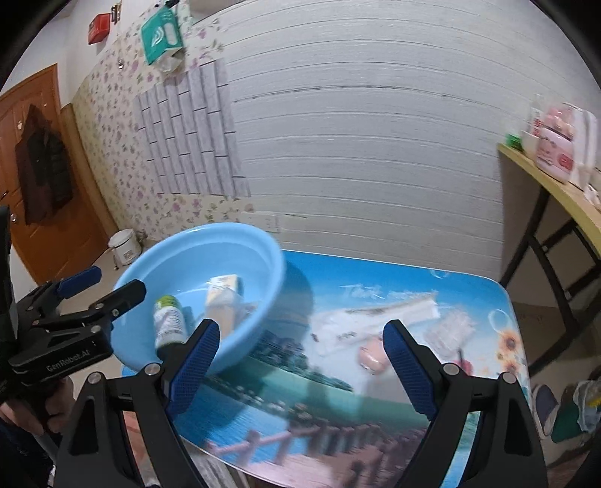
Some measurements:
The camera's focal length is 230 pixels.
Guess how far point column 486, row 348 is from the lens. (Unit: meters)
About 0.225 meters
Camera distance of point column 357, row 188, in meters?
About 0.743 meters
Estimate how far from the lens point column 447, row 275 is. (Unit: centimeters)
About 34.5 centimeters
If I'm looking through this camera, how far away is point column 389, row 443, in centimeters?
About 16.7 centimeters
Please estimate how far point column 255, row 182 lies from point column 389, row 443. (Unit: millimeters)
About 898 millimeters
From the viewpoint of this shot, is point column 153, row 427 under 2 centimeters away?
No
